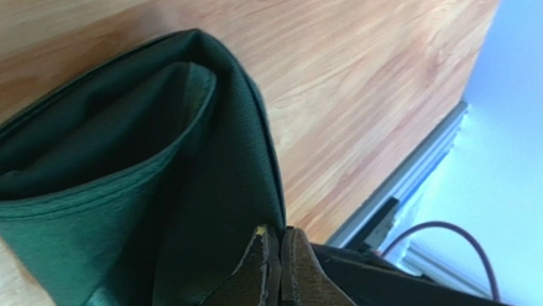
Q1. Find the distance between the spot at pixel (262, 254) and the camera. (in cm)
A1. That's 11.7 centimetres.

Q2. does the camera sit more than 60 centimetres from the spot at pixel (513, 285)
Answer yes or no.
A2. Yes.

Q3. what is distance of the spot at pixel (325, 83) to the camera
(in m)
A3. Its depth is about 0.295 metres.

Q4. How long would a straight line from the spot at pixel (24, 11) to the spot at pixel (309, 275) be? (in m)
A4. I'd say 0.091 metres.

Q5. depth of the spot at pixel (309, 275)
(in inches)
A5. 4.1 inches from the camera.

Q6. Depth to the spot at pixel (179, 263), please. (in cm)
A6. About 17.7 centimetres.

